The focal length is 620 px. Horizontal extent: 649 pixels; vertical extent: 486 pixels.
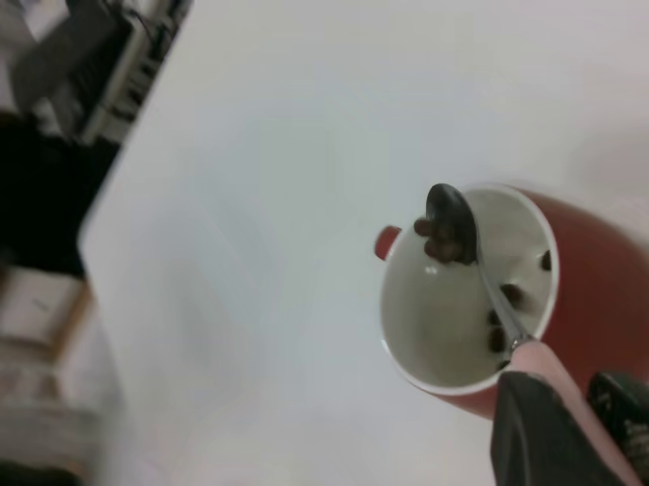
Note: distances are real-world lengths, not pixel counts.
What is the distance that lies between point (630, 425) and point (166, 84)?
0.68m

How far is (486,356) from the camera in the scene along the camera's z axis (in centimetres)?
24.6

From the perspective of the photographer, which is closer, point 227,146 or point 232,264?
point 232,264

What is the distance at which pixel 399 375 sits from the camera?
0.35 m

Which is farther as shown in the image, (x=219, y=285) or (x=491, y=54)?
(x=219, y=285)

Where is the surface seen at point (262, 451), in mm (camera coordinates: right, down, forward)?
(-38, 136, 414)

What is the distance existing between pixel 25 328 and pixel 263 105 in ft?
7.18

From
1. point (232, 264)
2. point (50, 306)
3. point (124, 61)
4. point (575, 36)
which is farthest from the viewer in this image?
point (50, 306)

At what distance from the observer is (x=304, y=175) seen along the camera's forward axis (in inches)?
18.25

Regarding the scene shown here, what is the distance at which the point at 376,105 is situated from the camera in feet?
1.38

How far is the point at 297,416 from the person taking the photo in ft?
1.30

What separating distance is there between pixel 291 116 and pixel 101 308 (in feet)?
1.09

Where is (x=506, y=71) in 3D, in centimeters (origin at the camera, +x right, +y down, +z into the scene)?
(10.3, -9.8, 34.3)

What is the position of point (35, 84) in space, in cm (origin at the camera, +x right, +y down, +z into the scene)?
(-53.7, -31.1, 118.1)

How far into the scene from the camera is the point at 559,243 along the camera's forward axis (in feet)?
0.65

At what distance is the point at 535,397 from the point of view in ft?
0.36

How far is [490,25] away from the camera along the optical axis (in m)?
0.36

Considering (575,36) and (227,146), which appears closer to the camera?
(575,36)

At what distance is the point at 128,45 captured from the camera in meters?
1.15

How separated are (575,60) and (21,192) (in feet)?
6.06

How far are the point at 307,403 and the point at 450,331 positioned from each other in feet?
0.56

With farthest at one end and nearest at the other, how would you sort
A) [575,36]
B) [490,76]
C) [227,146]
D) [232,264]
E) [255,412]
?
[227,146] → [232,264] → [255,412] → [490,76] → [575,36]

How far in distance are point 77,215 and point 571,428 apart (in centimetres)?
185.1
